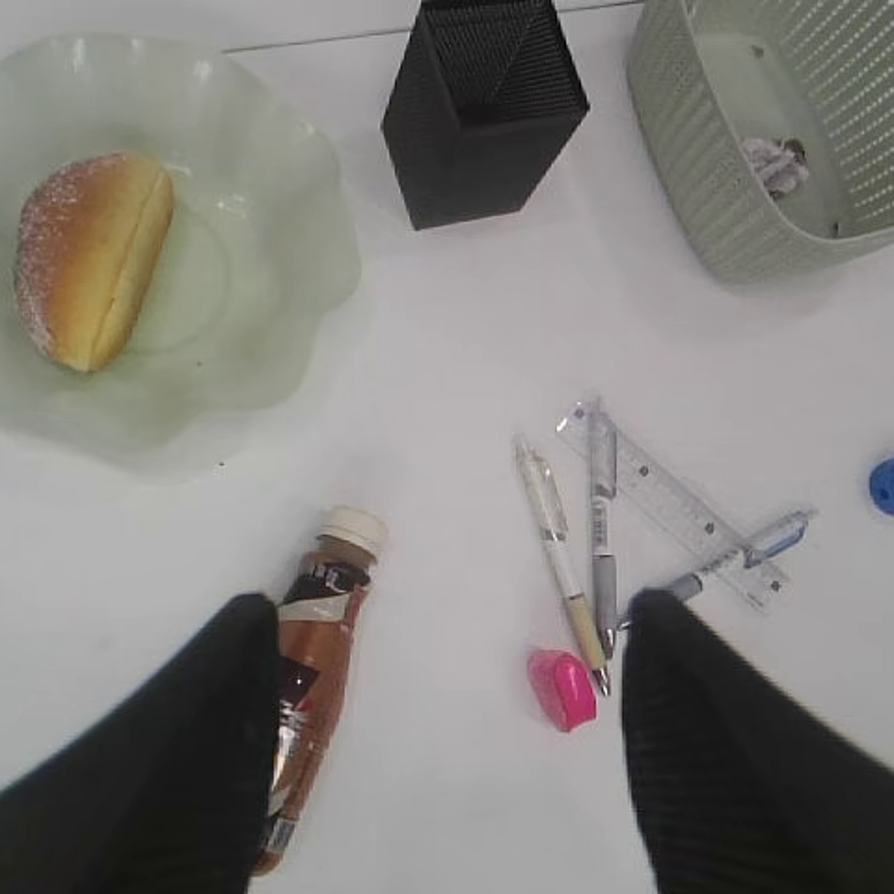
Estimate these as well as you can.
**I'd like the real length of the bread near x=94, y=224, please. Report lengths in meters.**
0.106 m.

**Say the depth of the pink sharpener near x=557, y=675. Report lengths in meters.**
0.462 m.

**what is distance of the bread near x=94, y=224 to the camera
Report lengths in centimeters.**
43.4 cm.

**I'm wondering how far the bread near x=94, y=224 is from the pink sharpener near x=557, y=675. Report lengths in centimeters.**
31.4 cm.

